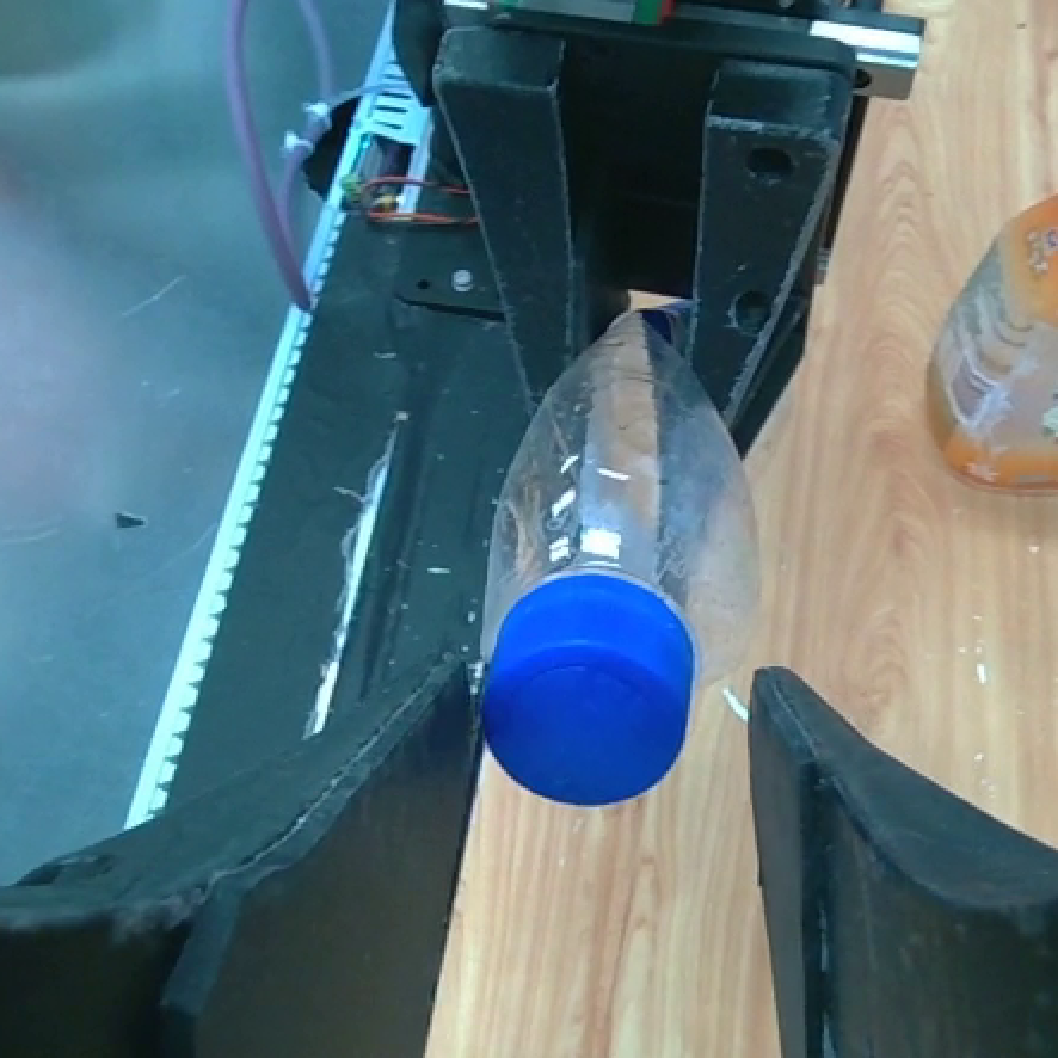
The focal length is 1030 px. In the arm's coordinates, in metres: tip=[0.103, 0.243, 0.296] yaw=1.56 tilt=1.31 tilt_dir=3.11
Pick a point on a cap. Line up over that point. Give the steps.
Cap: at (588, 691)
Where the gripper would land: (605, 683)
Gap right in the image: about -0.003 m
Gap up in the image: about -0.003 m
Image right, in the arm's axes = (cos(yaw), sin(yaw)) = (cos(1.56), sin(1.56)) = (0.011, 1.000)
Image up, in the arm's axes = (-sin(yaw), cos(yaw)) = (-1.000, 0.011)
Move = gap right * image right + gap up * image up = -0.003 * (0.011, 1.000) + (-0.003) * (-1.000, 0.011) = (0.003, -0.003) m
New position = tip + move = (0.103, 0.243) + (0.003, -0.003) = (0.106, 0.240) m
Length of the move = sqrt(0.003^2 + (-0.003)^2) = 0.004 m
Lined up to begin with (within 0.02 m)? 0.004 < 0.02, so yes
